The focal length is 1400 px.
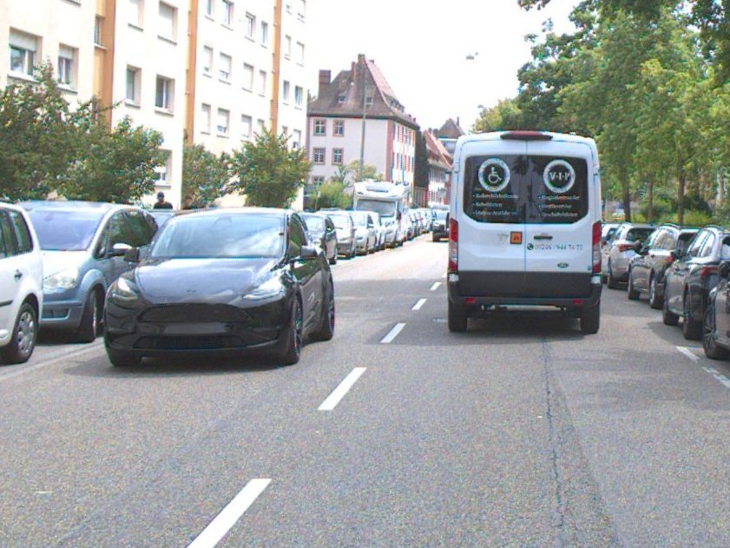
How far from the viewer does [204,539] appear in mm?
6920

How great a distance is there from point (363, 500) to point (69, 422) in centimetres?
390

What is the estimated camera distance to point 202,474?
8.62m

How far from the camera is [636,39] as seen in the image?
55754 millimetres

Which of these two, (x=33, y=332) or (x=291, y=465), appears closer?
(x=291, y=465)

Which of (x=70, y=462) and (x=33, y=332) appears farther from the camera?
(x=33, y=332)

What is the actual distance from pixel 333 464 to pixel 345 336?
8961mm

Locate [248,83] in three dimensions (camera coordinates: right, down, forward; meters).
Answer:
(-6.55, -10.35, 80.80)

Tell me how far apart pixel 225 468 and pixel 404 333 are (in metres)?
9.67

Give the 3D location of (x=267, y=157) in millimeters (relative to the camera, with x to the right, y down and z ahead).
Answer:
(-4884, -5643, 71974)

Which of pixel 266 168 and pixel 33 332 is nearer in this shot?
pixel 33 332

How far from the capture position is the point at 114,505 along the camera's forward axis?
7.78 meters

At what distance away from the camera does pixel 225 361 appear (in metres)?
15.2

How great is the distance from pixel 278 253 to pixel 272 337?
238cm

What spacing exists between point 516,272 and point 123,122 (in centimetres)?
2980

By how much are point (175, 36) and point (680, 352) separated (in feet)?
146

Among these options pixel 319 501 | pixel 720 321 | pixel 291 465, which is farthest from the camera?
pixel 720 321

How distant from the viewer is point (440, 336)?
17.8 meters

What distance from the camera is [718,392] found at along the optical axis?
12.3 m

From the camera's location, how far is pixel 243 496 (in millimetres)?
8011

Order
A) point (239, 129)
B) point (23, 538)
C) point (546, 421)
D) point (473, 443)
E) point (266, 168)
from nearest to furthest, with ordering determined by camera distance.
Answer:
point (23, 538), point (473, 443), point (546, 421), point (266, 168), point (239, 129)

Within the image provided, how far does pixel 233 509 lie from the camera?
24.8ft

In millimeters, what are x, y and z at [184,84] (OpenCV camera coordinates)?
(-7406, -7496, 59047)
